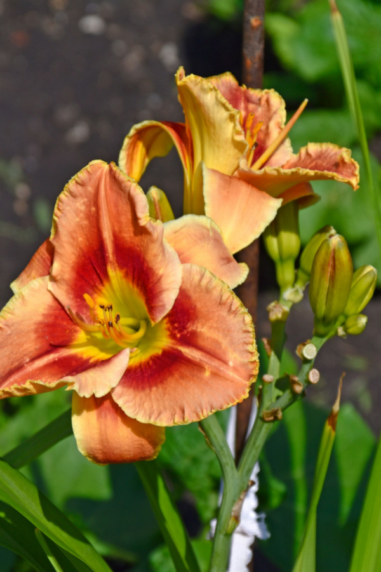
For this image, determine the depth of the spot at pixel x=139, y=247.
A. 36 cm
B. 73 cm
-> A. 36 cm
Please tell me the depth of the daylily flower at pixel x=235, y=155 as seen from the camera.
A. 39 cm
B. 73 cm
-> A. 39 cm
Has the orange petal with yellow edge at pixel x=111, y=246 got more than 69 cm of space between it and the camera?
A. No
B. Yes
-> A. No
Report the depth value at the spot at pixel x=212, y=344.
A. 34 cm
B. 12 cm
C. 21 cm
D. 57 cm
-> A. 34 cm
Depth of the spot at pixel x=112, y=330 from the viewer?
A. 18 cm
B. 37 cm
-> B. 37 cm
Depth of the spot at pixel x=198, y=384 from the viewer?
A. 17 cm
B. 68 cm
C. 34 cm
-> C. 34 cm
